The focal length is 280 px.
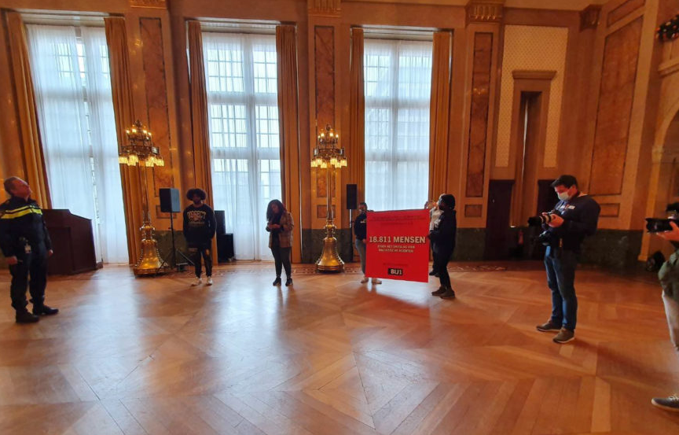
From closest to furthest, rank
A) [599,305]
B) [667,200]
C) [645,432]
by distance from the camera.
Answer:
1. [645,432]
2. [599,305]
3. [667,200]

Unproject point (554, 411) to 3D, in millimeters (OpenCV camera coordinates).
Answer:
(1454, 1308, 1976)

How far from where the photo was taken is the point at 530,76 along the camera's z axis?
6374 mm

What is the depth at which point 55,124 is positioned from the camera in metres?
6.03

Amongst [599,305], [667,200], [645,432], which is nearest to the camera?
[645,432]

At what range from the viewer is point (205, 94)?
241 inches

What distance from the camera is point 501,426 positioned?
1.86 m

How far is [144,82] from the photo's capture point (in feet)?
18.7

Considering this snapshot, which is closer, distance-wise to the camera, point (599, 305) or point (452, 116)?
point (599, 305)

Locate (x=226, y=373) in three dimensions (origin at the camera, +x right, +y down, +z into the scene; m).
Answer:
(-0.95, 1.30, 2.41)

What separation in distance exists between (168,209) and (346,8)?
558 centimetres

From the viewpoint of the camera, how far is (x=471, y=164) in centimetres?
649

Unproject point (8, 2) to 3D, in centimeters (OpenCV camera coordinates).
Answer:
(-657, -426, 543)

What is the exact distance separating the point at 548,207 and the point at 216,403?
764 cm

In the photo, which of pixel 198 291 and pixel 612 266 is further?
pixel 612 266

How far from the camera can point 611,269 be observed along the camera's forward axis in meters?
5.79

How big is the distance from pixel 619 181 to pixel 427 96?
14.1ft

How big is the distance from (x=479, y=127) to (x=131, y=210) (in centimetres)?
802

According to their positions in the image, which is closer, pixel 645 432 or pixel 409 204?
pixel 645 432

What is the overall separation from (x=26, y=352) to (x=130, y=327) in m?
0.81

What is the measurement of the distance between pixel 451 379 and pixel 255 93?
645cm

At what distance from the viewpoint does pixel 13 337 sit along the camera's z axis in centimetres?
300

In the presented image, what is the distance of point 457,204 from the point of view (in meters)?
6.61
